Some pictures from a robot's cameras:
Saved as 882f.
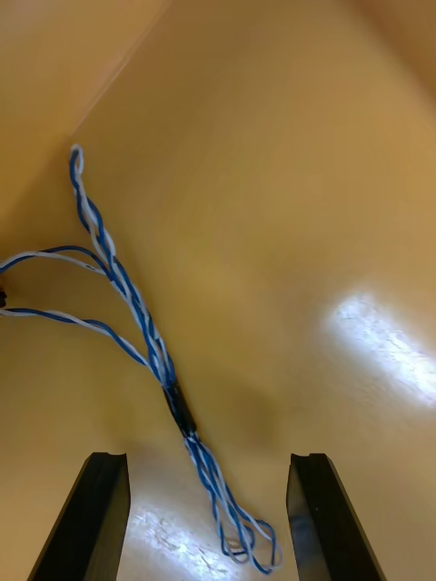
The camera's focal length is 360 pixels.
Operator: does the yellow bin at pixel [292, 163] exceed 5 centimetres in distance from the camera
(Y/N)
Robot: Y.
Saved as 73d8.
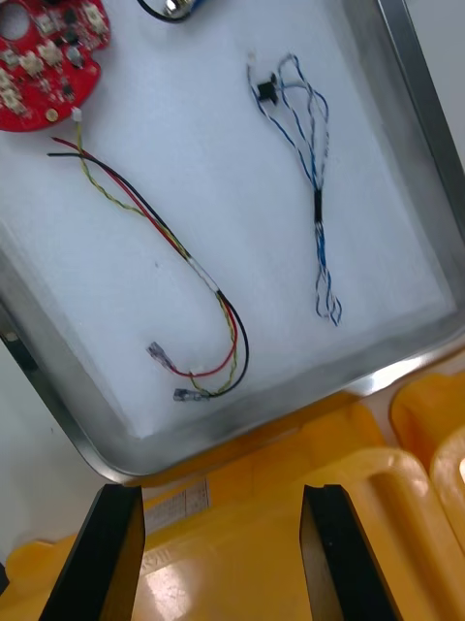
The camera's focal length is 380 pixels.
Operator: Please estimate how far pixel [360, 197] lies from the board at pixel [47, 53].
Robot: 17.8 centimetres.
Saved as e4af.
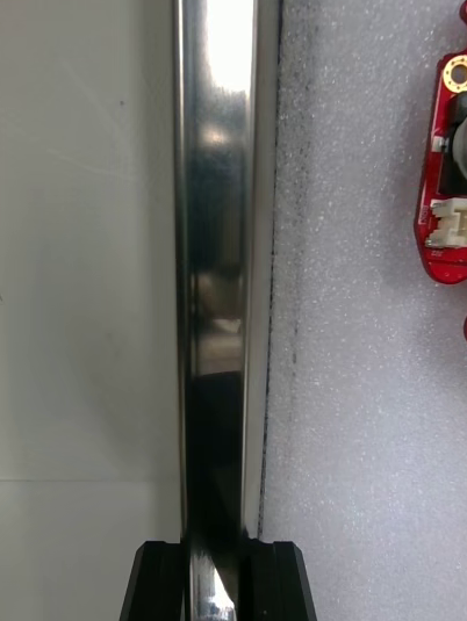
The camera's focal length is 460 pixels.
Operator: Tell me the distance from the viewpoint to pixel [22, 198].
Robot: 9.3 centimetres.
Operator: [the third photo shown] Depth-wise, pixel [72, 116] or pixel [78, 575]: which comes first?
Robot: Pixel [72, 116].
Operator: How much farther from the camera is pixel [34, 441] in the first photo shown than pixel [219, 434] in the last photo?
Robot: 3.4 centimetres.
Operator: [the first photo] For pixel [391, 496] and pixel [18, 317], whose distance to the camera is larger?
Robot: Pixel [391, 496].
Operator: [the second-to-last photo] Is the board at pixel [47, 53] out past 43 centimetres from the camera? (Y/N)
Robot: N.
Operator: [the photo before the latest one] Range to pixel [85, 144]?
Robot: 21.1 centimetres.
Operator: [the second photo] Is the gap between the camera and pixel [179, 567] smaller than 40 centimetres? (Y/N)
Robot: Y.
